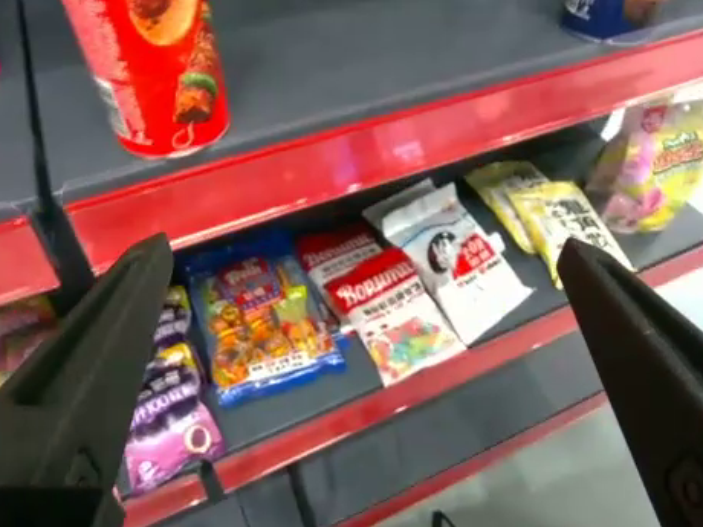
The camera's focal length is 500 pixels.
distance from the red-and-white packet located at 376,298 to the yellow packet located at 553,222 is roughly 13.0 inches
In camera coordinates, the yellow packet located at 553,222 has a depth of 31.3 inches.
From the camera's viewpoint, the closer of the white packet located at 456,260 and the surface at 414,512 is the white packet located at 456,260.
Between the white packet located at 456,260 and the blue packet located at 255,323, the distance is 11.5 inches.
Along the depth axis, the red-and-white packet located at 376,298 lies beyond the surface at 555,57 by 13.1 inches.
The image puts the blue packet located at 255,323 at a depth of 25.3 inches.
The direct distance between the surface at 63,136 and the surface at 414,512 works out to 39.2 inches.
